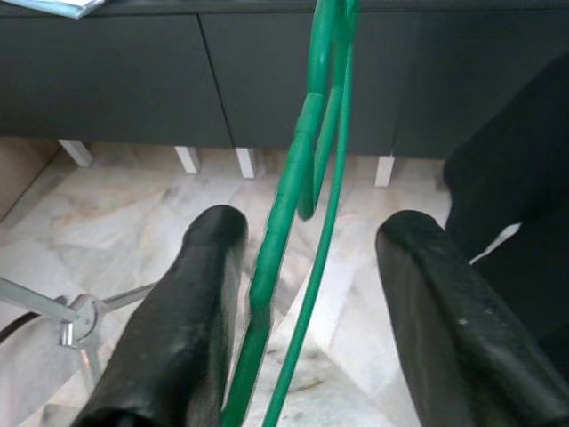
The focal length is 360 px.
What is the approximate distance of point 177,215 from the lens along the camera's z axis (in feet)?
3.406

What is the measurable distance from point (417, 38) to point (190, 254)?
2.058 ft

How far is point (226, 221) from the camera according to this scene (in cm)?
8.9

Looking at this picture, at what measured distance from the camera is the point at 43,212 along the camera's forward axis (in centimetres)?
110.5

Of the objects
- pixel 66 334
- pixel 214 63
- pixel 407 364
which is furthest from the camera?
pixel 214 63

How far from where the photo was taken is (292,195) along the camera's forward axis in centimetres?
8.3

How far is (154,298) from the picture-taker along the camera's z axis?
0.208 ft

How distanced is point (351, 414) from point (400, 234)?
0.738 metres

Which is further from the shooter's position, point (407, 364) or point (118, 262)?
point (118, 262)

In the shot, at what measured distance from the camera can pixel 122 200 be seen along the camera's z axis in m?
1.098

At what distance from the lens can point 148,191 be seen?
3.627 ft

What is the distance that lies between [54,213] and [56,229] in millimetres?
68

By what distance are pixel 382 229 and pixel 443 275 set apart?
0.103 feet

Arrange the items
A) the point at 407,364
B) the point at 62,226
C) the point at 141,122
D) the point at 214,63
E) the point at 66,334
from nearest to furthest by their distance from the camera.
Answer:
1. the point at 407,364
2. the point at 66,334
3. the point at 214,63
4. the point at 141,122
5. the point at 62,226

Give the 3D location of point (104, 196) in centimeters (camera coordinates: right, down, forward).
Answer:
(-56.1, -5.0, 111.7)

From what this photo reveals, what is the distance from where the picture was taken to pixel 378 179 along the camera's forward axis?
999mm

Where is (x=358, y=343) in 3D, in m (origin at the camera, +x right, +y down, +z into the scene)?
(0.162, 0.286, 0.779)

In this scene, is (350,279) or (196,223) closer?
(196,223)

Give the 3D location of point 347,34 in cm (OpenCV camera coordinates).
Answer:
(1.9, -5.3, 10.7)

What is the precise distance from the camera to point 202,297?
0.062 meters

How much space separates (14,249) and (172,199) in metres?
0.473

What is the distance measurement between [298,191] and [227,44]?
0.655m

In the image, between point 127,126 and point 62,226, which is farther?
point 62,226
